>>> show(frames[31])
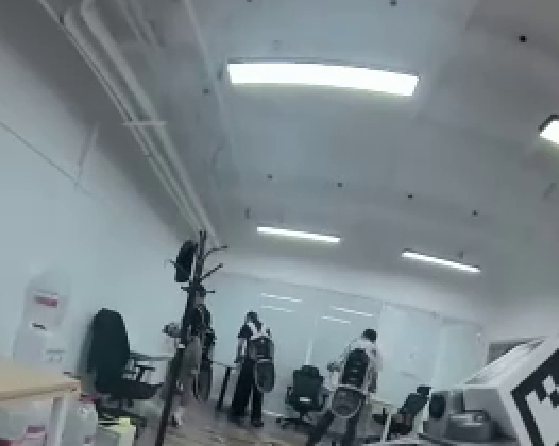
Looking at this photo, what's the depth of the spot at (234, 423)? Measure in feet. The spot at (234, 423) sits about 12.1 ft away.
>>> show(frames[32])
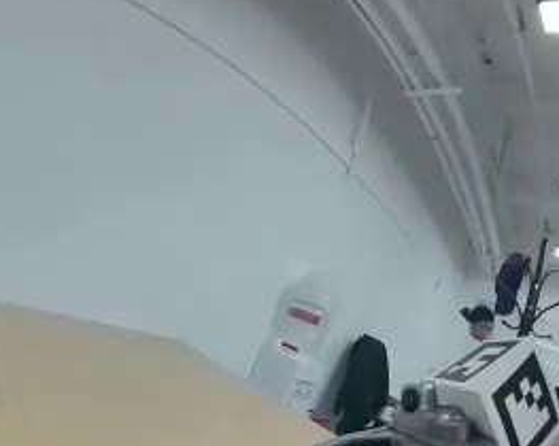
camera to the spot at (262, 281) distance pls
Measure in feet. 6.1 ft or so.
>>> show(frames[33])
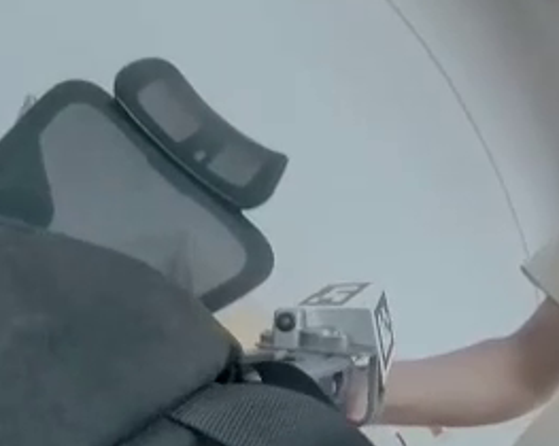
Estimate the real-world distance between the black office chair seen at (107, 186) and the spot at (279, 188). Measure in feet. It's about 3.2 ft.
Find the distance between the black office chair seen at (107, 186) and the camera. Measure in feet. Maybe 1.6 ft.
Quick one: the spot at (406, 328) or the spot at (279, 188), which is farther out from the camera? The spot at (406, 328), it's more distant.
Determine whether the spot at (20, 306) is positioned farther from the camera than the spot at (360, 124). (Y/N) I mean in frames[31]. N
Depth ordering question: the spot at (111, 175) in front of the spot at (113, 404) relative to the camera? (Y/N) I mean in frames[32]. N
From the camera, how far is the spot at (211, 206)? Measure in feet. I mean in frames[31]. About 18.2 ft from the camera.
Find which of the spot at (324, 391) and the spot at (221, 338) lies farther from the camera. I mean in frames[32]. The spot at (324, 391) is more distant.
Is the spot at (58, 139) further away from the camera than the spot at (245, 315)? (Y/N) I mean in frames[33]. N
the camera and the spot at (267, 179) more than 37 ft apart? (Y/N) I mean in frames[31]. N
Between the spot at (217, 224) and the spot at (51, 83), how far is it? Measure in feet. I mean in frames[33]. Roughly 3.6 ft in a straight line.
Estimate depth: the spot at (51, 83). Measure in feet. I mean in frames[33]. It's about 3.6 ft away.
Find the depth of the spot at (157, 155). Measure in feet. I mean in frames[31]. About 10.5 ft from the camera.
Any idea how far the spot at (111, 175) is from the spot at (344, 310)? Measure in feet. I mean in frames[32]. Straight line: 6.4 ft.
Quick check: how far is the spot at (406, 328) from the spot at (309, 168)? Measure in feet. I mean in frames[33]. About 3.2 ft, straight-line.
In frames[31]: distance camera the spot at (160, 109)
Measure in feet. It's about 12.4 ft away.
